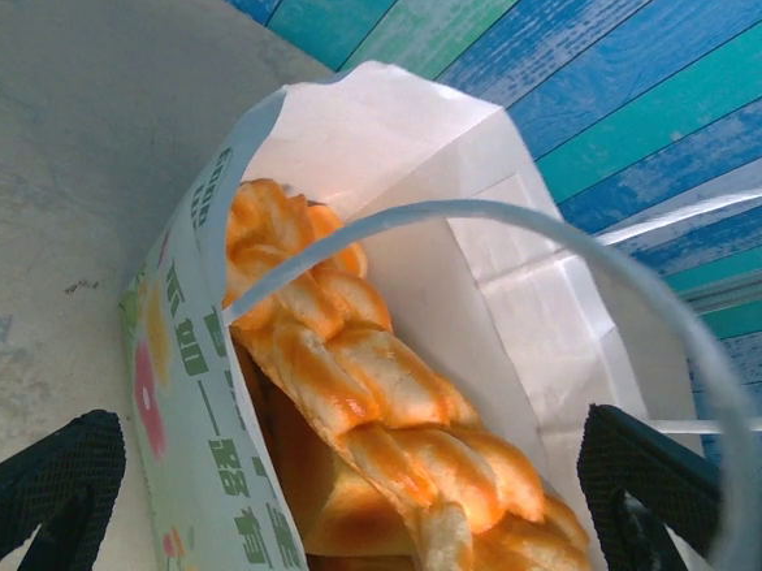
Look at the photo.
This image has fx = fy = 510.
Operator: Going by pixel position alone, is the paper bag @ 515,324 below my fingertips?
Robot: No.
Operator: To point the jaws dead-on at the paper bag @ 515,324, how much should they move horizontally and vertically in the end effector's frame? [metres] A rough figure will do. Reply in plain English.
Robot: The alignment correction needed for the paper bag @ 515,324 in the end effector's frame is 0.08 metres right and 0.06 metres down.
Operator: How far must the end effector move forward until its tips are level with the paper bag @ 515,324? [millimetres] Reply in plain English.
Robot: Along the gripper's pointing direction, the paper bag @ 515,324 lies ahead of the fingertips by 126 millimetres.
